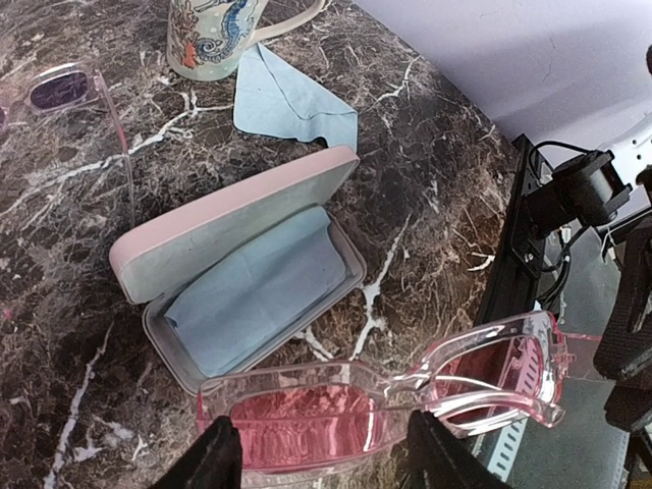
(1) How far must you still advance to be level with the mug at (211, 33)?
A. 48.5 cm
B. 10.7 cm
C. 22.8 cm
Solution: C. 22.8 cm
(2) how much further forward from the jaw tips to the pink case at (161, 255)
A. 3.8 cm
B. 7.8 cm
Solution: B. 7.8 cm
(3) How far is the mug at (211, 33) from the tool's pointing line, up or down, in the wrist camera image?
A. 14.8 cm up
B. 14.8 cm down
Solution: A. 14.8 cm up
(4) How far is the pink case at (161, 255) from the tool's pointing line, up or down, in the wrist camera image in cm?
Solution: 2.0 cm up.
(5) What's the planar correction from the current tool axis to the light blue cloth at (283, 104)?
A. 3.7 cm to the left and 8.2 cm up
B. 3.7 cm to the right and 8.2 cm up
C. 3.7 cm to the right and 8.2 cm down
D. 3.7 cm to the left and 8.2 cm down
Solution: A. 3.7 cm to the left and 8.2 cm up
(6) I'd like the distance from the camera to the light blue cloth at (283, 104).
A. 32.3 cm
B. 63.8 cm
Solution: A. 32.3 cm
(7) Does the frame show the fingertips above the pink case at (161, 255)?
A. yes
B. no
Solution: B. no
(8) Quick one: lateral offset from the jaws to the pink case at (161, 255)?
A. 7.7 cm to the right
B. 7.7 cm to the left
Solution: B. 7.7 cm to the left
